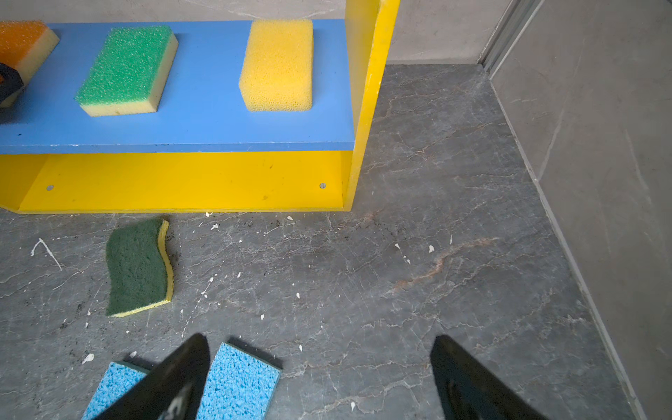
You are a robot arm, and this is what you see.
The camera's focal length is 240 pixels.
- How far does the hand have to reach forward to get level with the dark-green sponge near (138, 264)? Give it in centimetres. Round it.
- 18 centimetres
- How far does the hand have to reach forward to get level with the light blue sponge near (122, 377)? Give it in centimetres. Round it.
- 9 centimetres
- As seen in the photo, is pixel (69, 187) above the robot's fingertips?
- yes
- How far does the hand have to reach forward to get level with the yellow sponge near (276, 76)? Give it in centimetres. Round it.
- 20 centimetres
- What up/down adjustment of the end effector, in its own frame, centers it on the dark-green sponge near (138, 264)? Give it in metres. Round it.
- 0.11 metres down
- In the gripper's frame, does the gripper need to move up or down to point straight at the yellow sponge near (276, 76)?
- up
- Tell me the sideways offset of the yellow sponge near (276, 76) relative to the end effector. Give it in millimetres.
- 49 millimetres left
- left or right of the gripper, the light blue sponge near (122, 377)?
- left
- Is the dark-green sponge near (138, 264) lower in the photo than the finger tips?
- no
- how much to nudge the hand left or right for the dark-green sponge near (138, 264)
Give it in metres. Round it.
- 0.24 metres left
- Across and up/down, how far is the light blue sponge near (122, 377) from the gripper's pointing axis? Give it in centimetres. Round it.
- 22 centimetres left; 18 centimetres down
